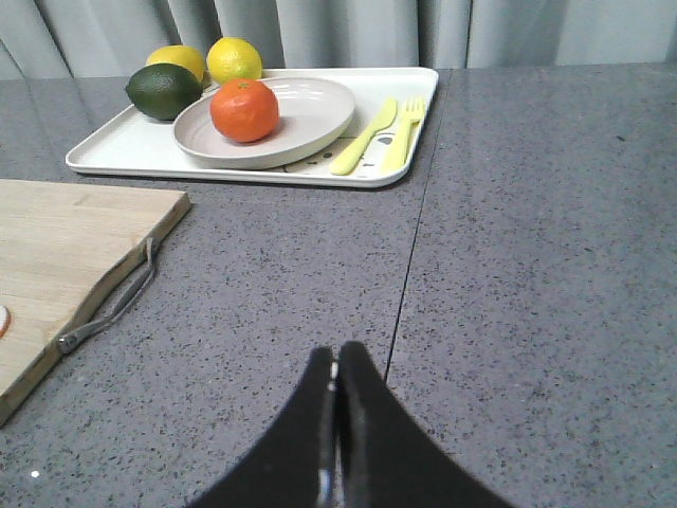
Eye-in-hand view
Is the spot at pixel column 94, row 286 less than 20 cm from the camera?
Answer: no
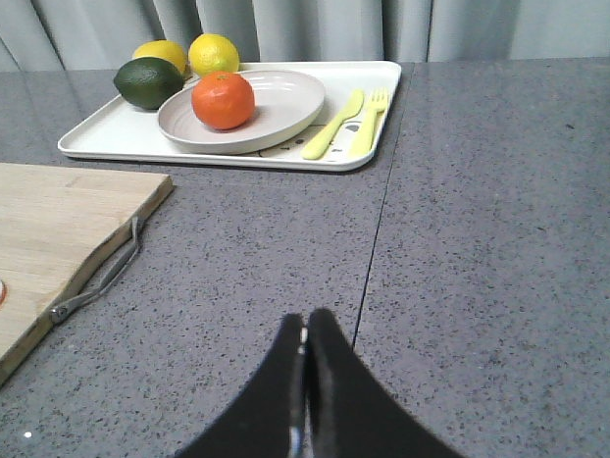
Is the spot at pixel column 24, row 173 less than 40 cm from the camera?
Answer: no
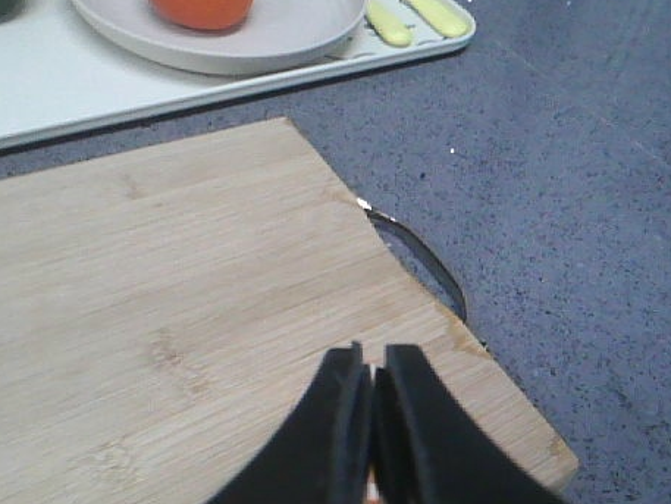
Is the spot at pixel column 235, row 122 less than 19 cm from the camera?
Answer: no
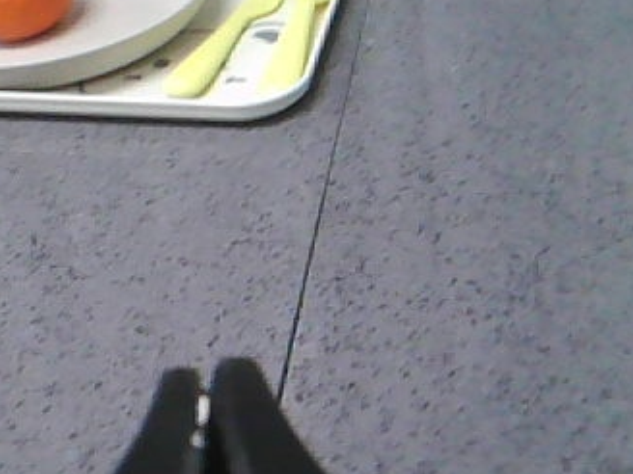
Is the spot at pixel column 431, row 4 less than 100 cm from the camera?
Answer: yes
